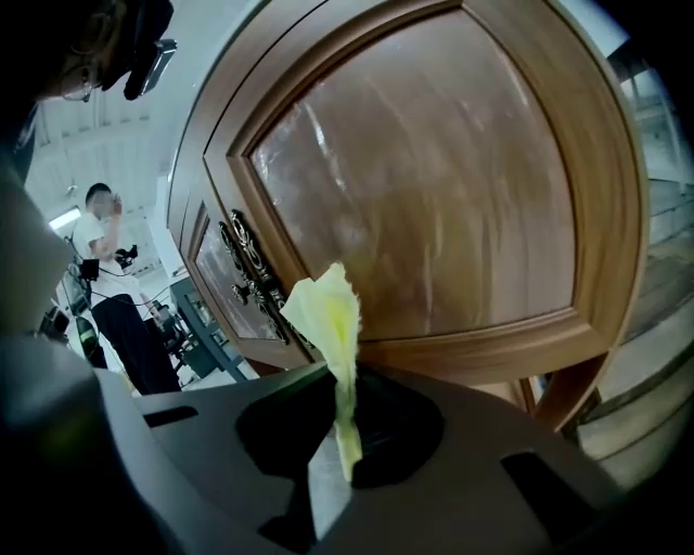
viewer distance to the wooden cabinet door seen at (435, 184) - 6.2 cm
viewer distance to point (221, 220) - 13.2 cm
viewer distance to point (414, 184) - 6.6 cm
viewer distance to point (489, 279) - 6.7 cm
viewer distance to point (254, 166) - 9.7 cm
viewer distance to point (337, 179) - 8.0 cm
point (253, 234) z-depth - 12.0 cm
